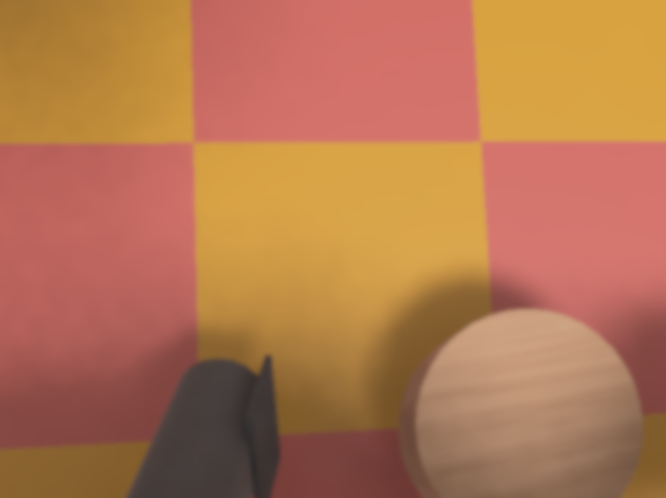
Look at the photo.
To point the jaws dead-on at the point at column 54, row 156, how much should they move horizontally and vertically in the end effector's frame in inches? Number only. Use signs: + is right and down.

-2.9, -1.2

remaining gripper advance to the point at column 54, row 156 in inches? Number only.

1.2

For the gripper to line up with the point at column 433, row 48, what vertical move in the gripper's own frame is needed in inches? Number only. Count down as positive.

-1.7

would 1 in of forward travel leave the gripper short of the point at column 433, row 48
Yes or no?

yes

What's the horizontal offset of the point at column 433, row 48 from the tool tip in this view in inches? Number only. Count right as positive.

-0.5

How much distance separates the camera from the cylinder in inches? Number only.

6.0

